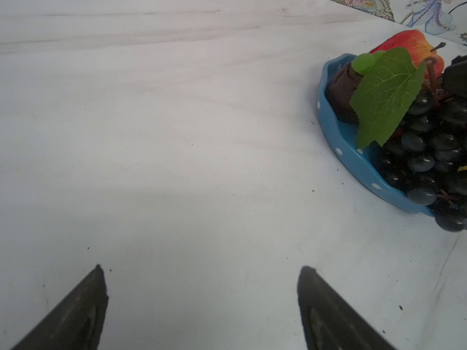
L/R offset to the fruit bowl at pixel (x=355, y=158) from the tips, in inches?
Roughly 5.5 inches right for the fruit bowl at pixel (x=355, y=158).
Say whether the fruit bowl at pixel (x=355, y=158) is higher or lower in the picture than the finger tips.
In the picture, the fruit bowl at pixel (x=355, y=158) appears higher than the finger tips.
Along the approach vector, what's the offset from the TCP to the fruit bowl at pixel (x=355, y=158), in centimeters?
The fruit bowl at pixel (x=355, y=158) is 12.6 centimeters ahead.
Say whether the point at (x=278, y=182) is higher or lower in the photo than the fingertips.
The point at (x=278, y=182) is higher in the photo.
